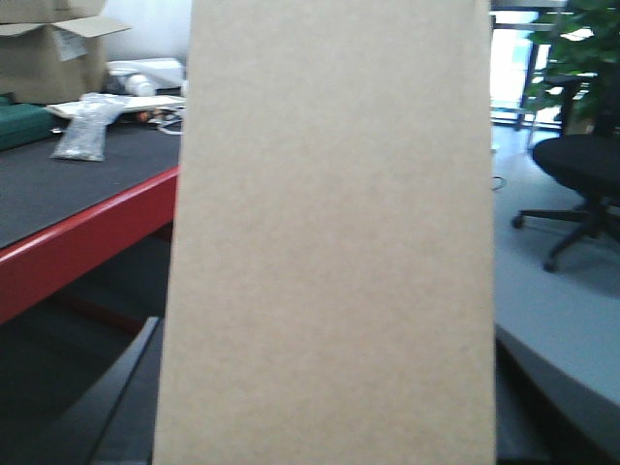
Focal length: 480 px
Question: Tell me the distance from the viewpoint to the surface at 445,330. In mm, please. Leave out the unit.
Answer: 73

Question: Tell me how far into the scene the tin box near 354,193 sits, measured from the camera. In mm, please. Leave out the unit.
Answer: tin box not found

Question: How far off is the surface at 144,430 from whoever took this picture (mm)? Leave out the unit.
Answer: 75

Question: Where in the image do you see a cardboard box, and how far from the camera (in mm)?
Answer: 329,223, 76 mm

